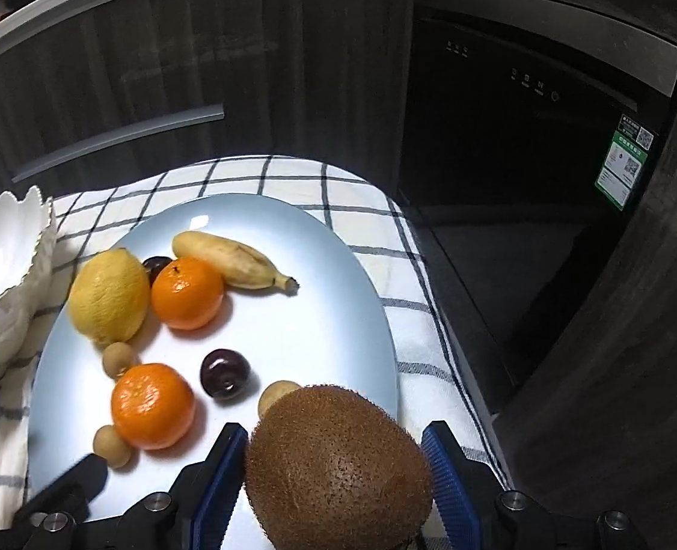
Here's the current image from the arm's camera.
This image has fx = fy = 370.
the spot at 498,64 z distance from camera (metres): 0.421
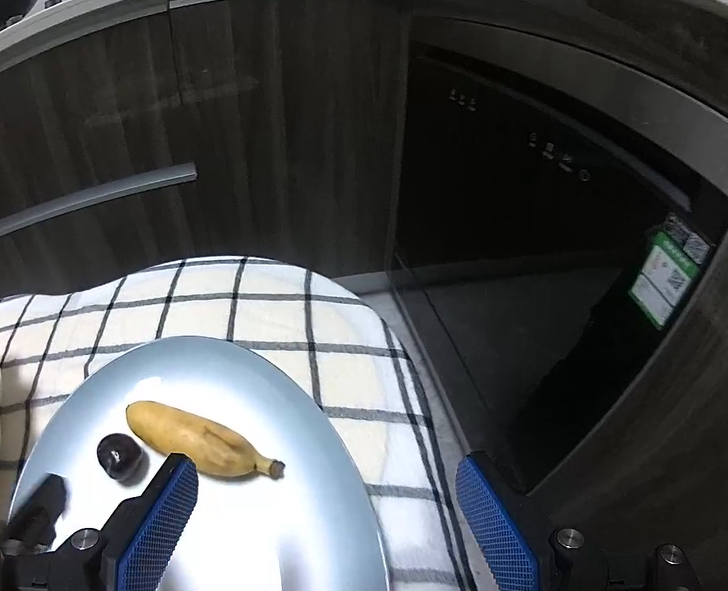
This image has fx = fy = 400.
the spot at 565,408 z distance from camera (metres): 0.402
